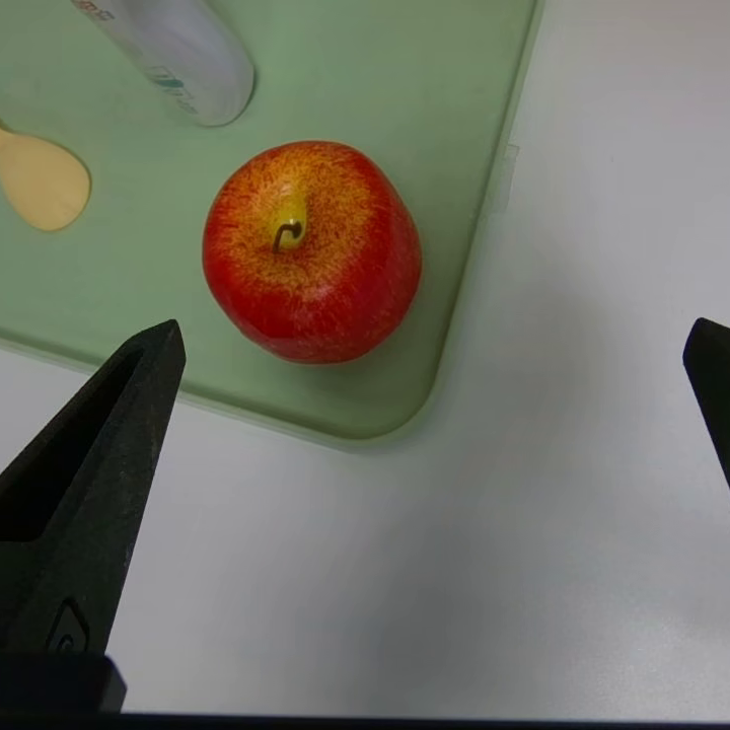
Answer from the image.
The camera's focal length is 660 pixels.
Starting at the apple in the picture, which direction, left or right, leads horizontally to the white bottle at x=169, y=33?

left

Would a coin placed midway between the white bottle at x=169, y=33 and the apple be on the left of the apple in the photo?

yes

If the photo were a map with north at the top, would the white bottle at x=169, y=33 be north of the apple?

yes

